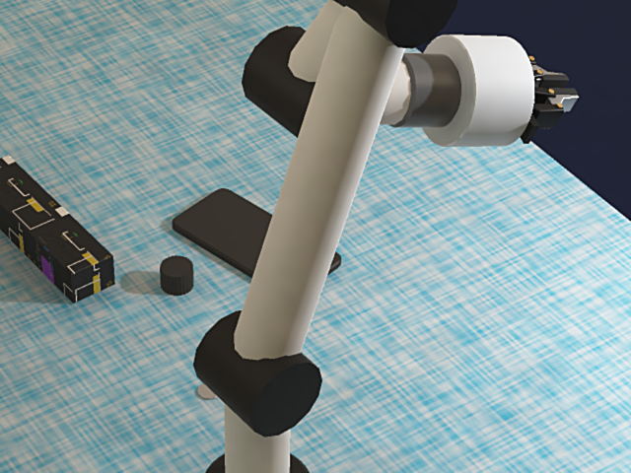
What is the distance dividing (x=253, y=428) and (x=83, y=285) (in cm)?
35.4

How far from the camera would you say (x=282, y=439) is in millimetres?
1432

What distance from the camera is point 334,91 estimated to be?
4.218 ft

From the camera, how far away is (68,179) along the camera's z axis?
182.2 centimetres

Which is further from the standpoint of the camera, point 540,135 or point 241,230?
point 540,135

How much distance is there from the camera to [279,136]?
1.881 meters

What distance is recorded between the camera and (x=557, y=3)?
3.456 m

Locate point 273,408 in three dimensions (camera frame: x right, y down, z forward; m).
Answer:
(-0.030, 0.124, 1.384)

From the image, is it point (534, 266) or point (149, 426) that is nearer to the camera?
point (149, 426)

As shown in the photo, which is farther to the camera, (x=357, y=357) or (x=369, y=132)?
(x=357, y=357)

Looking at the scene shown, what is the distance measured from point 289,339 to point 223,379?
59mm

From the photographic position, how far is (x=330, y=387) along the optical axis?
5.300ft

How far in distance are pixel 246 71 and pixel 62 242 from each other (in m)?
0.399

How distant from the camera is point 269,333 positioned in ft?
4.483

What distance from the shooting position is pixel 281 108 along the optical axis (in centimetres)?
134.0

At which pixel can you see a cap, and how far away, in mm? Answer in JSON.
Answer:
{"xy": [176, 275], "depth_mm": 1688}

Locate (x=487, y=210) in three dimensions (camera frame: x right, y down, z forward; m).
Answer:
(0.161, -0.024, 1.800)

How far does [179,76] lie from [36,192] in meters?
0.265
